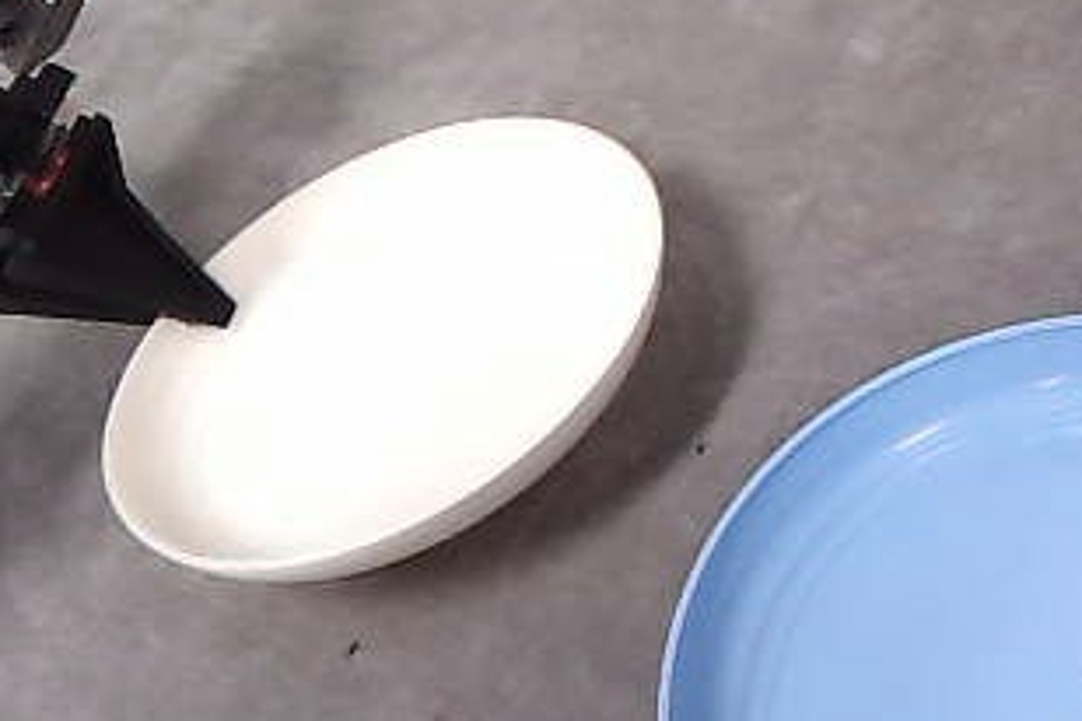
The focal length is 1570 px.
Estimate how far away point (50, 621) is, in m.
0.540
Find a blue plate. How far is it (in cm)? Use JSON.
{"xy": [982, 698], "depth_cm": 37.8}
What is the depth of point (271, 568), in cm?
45.2
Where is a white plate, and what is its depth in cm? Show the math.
Position in the image: (386, 369)
Edge pixels: (135, 537), (645, 172)
Span in pixels = sqrt((645 - 135)^2 + (537 - 172)^2) = 627 px
Actual span: about 19.4 cm
Depth = focal length * actual span / span in pixels = 1570 * 19.4 / 627 = 48.6 cm
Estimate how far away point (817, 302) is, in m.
0.482
